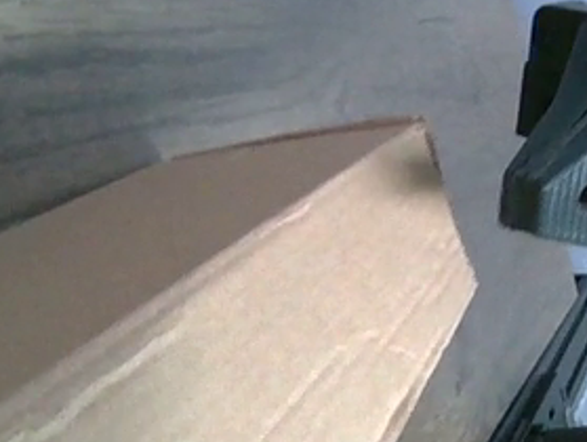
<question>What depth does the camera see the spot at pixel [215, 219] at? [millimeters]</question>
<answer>167 millimeters</answer>
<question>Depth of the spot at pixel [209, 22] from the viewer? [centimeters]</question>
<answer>31.4 centimeters</answer>
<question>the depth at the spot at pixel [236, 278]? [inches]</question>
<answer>5.5 inches</answer>
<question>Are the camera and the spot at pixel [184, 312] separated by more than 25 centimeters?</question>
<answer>no</answer>
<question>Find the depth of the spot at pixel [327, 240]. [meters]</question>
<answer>0.168 meters</answer>
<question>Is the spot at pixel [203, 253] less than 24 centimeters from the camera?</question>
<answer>yes</answer>
